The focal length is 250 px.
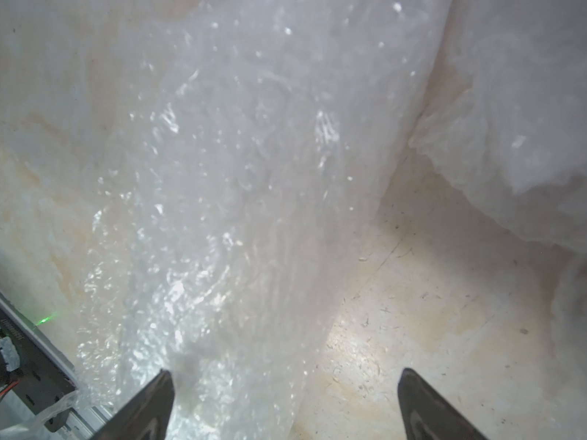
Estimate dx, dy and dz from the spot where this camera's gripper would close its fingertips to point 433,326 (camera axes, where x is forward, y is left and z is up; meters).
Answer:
(0.050, -0.083, -0.004)

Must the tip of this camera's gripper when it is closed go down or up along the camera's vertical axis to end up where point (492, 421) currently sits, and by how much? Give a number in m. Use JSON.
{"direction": "down", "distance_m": 0.055}

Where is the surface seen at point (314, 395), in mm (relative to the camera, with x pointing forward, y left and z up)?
(173, -15, -117)

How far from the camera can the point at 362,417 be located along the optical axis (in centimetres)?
16.5

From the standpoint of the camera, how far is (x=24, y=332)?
0.261 meters

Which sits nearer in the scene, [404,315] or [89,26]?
[404,315]

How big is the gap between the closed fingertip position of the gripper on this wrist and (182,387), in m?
0.158

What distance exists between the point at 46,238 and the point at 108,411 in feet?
0.582

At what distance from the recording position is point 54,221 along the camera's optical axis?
0.761 ft

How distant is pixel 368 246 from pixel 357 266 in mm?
14

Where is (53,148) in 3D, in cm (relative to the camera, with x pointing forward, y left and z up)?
(21.7, 21.5, 5.9)

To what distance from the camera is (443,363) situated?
14.5cm

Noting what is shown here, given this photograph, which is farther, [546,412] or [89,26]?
[89,26]

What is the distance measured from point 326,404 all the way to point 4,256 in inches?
14.51

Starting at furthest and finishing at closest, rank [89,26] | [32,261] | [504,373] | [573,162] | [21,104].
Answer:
[32,261] → [21,104] → [89,26] → [504,373] → [573,162]

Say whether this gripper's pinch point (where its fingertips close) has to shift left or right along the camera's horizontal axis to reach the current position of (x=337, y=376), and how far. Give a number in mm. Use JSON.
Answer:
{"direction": "right", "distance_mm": 31}

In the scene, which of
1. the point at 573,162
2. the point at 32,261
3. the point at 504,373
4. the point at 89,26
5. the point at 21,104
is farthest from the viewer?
the point at 32,261

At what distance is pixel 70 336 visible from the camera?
25.1 centimetres

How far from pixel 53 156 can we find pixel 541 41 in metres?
0.341

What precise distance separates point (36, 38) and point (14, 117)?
0.072 meters

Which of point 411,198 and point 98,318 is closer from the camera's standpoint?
point 411,198

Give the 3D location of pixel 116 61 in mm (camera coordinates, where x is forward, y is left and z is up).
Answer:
(183, 131, 109)

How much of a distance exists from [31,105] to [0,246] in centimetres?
16.1

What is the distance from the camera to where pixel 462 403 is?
0.473 ft

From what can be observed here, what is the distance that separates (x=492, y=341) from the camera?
0.445 feet

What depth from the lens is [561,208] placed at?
119 mm

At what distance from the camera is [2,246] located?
0.867ft
